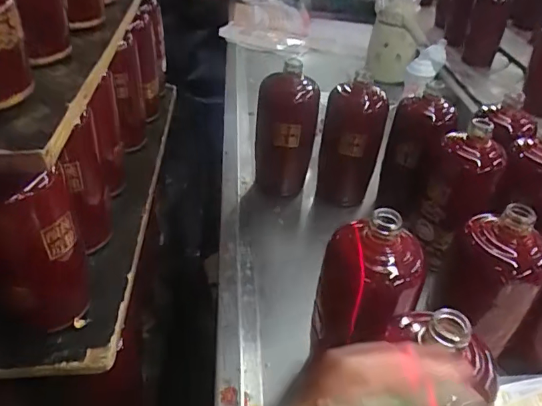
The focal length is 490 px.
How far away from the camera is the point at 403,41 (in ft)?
3.606

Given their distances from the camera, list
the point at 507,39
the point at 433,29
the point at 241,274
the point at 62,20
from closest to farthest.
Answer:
the point at 62,20 < the point at 241,274 < the point at 507,39 < the point at 433,29

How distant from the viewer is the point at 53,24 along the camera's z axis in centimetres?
41.5

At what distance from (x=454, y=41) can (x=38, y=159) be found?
1.194m

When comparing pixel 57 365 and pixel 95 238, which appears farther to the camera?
pixel 95 238

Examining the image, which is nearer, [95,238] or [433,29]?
[95,238]

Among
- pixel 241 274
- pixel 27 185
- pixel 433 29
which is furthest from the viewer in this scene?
pixel 433 29

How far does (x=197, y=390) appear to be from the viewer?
662 millimetres

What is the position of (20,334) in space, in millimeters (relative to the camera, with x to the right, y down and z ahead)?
(-231, 122, 463)

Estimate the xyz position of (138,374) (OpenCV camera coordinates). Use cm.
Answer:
(-17.3, 22.4, 65.0)

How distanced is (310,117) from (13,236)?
0.411 m

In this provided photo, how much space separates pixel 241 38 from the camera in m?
1.176

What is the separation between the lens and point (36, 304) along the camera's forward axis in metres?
0.458

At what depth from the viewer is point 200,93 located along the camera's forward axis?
1.573m

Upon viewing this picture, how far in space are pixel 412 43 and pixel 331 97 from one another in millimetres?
544

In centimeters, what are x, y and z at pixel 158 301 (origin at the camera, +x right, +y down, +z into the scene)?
(-18.4, 16.2, 81.5)

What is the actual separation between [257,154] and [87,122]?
29.2cm

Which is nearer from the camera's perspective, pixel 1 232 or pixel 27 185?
pixel 27 185

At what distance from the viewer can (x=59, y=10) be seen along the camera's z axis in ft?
1.388

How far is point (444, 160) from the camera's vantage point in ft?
1.863

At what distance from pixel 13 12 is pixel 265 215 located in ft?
1.364

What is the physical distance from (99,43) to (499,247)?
0.437m

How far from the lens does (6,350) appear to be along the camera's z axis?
46.6 cm
